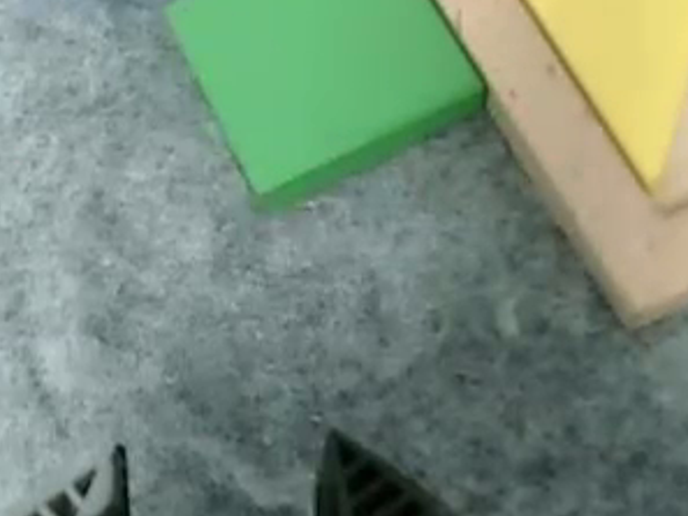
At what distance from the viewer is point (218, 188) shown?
0.16 m

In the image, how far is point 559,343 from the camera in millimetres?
143

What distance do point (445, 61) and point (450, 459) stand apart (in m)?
0.05

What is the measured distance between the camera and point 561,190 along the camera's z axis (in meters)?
0.14

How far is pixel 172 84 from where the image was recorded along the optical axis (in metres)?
0.16

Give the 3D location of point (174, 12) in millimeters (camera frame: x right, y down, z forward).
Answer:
(-25, -36, 155)

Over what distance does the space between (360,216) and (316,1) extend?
0.03 metres

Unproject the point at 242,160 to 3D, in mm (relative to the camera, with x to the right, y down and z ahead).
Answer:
(-14, -14, 150)

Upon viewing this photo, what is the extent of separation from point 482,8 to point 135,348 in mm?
68

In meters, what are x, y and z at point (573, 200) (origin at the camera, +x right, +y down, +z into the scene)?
(0.029, -0.007, 0.142)

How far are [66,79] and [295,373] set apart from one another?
6.1cm

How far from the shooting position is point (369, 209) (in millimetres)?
150

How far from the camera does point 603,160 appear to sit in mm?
143

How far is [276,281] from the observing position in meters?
0.15

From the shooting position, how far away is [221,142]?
161mm

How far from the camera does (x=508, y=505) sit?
142mm

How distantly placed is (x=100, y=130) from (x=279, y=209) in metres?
0.03
